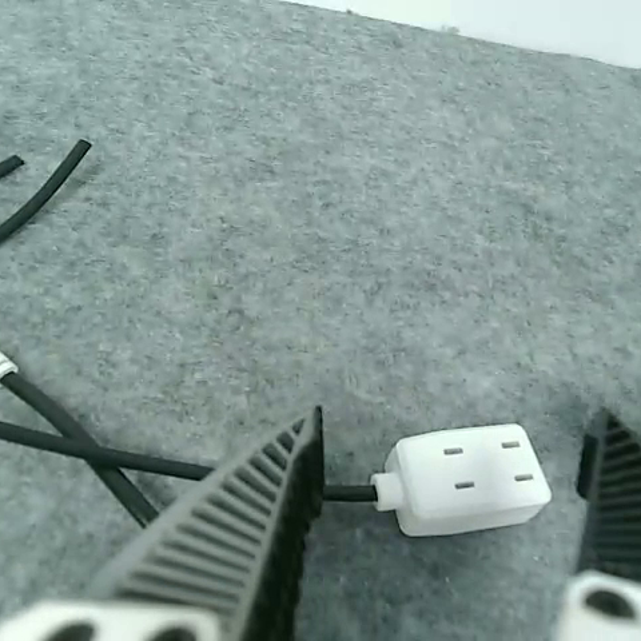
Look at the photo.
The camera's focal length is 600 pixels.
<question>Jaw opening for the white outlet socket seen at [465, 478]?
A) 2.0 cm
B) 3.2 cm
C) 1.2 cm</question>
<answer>B</answer>
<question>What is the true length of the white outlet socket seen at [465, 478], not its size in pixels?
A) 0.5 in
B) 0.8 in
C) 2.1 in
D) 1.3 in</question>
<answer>C</answer>
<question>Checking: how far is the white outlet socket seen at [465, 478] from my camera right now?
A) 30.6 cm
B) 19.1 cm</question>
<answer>B</answer>
